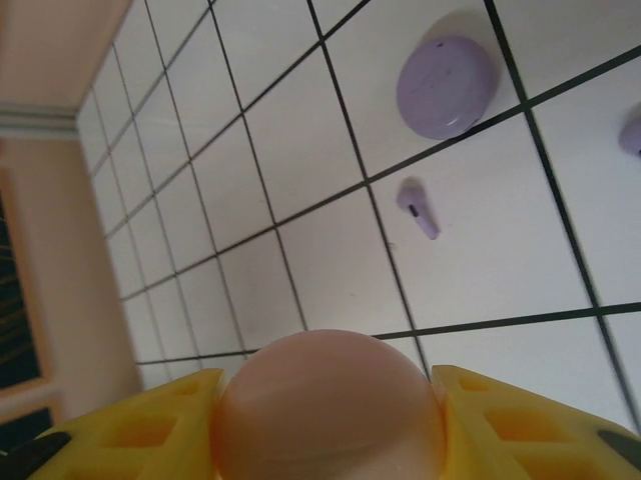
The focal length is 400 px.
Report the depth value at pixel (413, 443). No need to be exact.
Somewhere near 7 centimetres.

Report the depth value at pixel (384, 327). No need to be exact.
Somewhere near 26 centimetres.

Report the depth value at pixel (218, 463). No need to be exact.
Somewhere near 8 centimetres.

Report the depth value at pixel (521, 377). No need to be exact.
Somewhere near 20 centimetres.

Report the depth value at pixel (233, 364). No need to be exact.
Somewhere near 40 centimetres.

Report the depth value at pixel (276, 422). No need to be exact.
Somewhere near 7 centimetres.

